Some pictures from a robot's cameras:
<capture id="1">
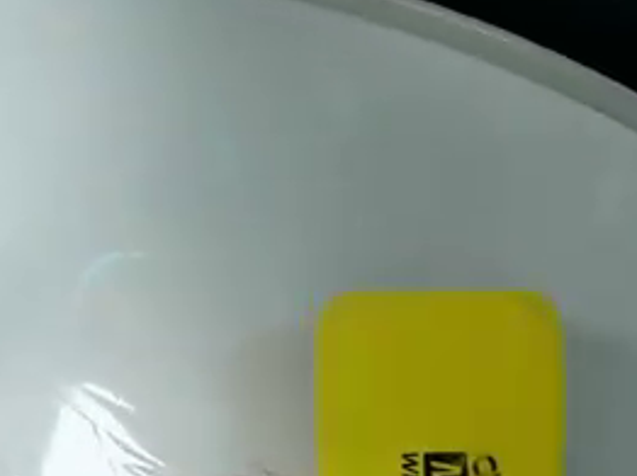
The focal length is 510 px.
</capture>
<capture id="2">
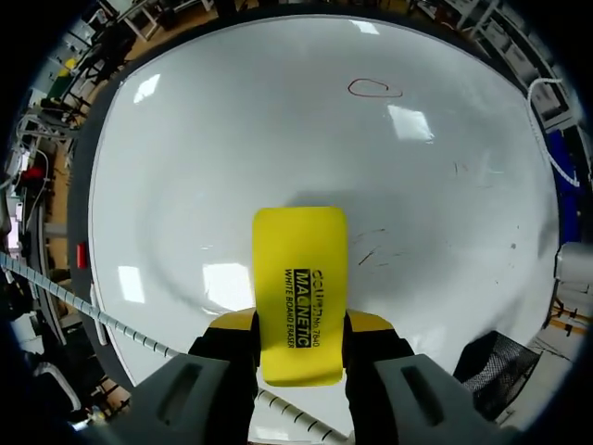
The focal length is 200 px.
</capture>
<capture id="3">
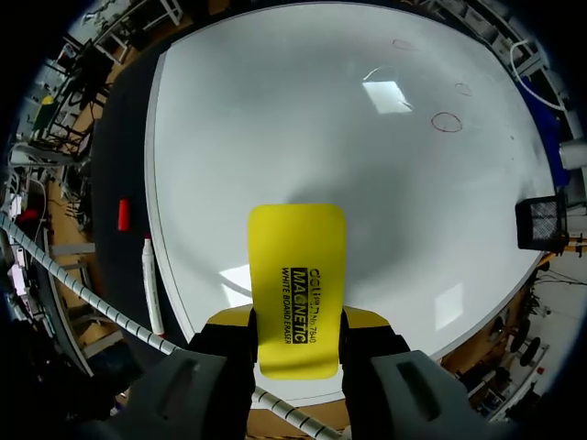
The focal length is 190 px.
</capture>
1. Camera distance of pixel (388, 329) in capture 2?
Approximately 7.3 centimetres.
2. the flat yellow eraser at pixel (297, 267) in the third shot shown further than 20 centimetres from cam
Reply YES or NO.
NO
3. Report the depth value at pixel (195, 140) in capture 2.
14.5 centimetres.
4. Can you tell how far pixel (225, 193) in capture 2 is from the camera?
14.3 centimetres or so.
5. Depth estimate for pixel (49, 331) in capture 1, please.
That's 14.2 centimetres.
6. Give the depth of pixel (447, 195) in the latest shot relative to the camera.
It's 15.5 centimetres away.
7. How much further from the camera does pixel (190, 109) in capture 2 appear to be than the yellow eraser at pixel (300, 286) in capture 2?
by 5.8 centimetres
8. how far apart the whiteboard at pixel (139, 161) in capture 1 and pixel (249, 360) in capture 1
My estimate is 7.2 centimetres.
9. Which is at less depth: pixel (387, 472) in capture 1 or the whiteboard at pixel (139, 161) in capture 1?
The nearer one is pixel (387, 472) in capture 1.
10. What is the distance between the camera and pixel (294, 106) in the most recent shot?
About 16.2 centimetres from the camera.
